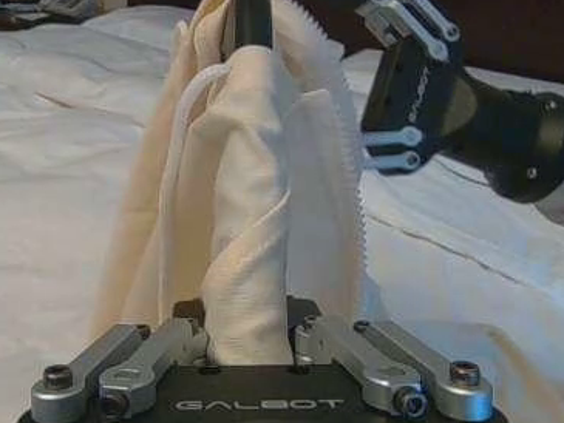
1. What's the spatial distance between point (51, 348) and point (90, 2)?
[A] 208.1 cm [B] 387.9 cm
[A]
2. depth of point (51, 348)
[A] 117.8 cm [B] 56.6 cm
[B]
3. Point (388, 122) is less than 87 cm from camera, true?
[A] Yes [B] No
[A]
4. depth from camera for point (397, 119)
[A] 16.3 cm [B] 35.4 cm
[B]
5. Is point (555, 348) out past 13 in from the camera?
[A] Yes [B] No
[A]
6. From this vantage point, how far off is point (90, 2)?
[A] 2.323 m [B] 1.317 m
[A]
